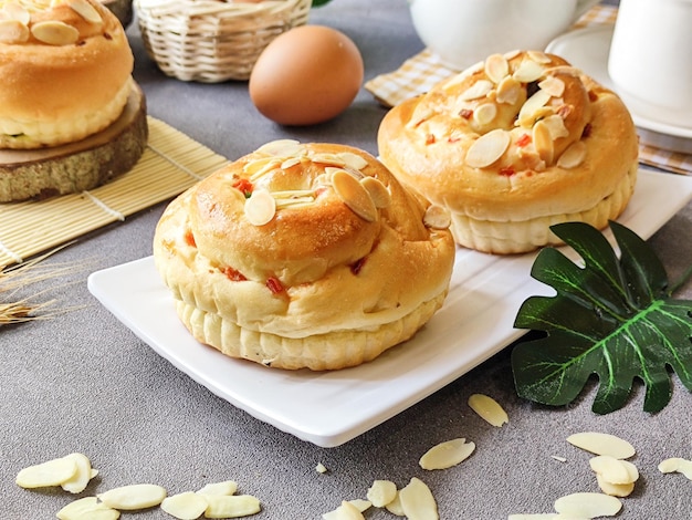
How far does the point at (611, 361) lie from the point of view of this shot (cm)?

47.1 centimetres

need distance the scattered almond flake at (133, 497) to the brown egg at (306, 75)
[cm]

27.9 centimetres

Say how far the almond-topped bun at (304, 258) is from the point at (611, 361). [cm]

11.8 centimetres

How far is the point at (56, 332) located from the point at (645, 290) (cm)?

22.8 centimetres

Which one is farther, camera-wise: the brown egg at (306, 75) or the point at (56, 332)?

the brown egg at (306, 75)

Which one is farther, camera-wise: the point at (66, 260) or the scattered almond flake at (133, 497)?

the point at (66, 260)

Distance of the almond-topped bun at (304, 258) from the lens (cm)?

44.7 centimetres

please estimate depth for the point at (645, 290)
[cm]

50.4 centimetres

